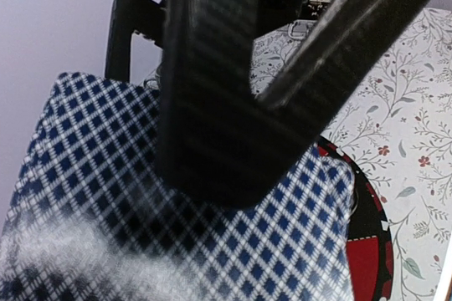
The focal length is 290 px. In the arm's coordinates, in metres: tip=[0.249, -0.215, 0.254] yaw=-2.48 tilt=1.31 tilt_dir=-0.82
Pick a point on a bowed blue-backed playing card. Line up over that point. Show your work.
Bowed blue-backed playing card: pixel (104, 243)
Where the gripper would land: (200, 260)
Gap right in the image: about 0.003 m
Gap up in the image: about -0.017 m (as if seen from straight overhead; perspective puts the point's pixel above the landing spot)
Image right, in the arm's axes = (cos(yaw), sin(yaw)) = (cos(-2.48), sin(-2.48)) = (-0.789, -0.614)
Image up, in the arm's axes = (-sin(yaw), cos(yaw)) = (0.614, -0.789)
Move = gap right * image right + gap up * image up = 0.003 * (-0.789, -0.614) + (-0.017) * (0.614, -0.789) = (-0.013, 0.012) m
New position = tip + move = (0.249, -0.215) + (-0.013, 0.012) = (0.236, -0.203) m
Distance to move = sqrt((-0.013)^2 + 0.012^2) = 0.018 m
Already lined up (within 0.02 m)? 0.018 < 0.02, so yes
